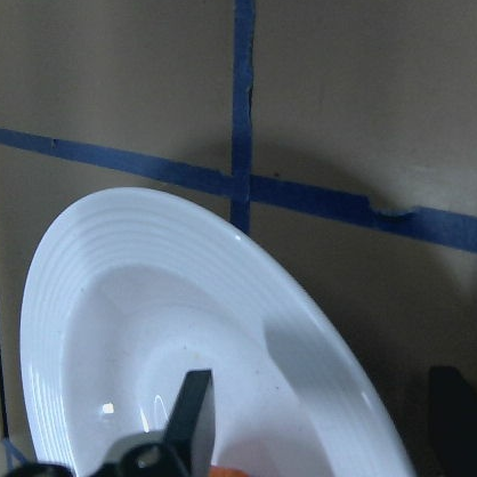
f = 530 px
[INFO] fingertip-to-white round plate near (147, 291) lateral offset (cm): 6.4 left
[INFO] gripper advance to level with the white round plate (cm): 4.6
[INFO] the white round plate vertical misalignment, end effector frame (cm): 2.1 up
